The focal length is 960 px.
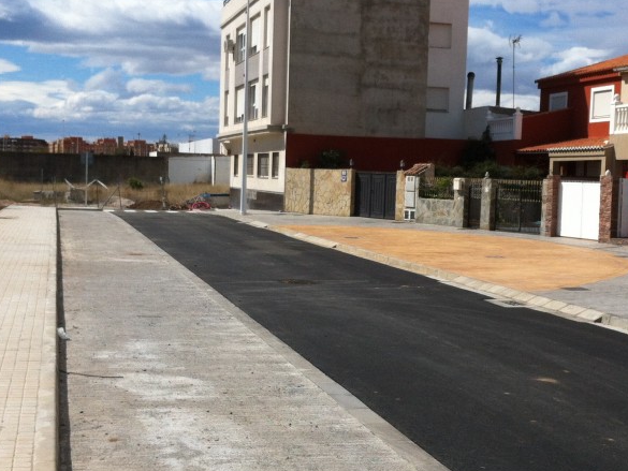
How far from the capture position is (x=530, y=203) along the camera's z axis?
103ft

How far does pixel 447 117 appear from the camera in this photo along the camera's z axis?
48922 mm

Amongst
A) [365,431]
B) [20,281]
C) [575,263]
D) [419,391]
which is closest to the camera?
[365,431]

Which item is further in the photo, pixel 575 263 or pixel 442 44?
pixel 442 44

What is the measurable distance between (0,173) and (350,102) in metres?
41.1

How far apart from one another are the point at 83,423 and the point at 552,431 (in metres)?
3.53

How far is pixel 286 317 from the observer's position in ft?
41.9

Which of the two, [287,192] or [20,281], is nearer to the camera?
[20,281]

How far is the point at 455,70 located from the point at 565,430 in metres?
43.2

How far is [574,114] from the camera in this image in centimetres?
4249

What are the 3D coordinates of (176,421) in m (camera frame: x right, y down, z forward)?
(-1.03, 1.39, 7.21)

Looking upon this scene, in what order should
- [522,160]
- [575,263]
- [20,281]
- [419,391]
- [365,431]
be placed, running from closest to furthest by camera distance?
[365,431] → [419,391] → [20,281] → [575,263] → [522,160]

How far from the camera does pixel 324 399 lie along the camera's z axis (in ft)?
26.2

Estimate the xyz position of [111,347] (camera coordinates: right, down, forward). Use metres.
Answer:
(-2.12, 1.17, 10.12)

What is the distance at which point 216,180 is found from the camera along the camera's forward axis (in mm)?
74029

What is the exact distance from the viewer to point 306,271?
18828 millimetres

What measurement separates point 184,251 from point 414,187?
15435 millimetres

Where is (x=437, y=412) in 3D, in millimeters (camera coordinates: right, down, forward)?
(1014, 1453, 7793)

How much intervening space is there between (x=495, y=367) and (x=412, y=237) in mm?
18567

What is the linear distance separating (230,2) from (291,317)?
49.1 m

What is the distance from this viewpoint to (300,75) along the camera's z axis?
46485mm

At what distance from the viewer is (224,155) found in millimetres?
69787

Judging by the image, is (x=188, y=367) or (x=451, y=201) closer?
(x=188, y=367)
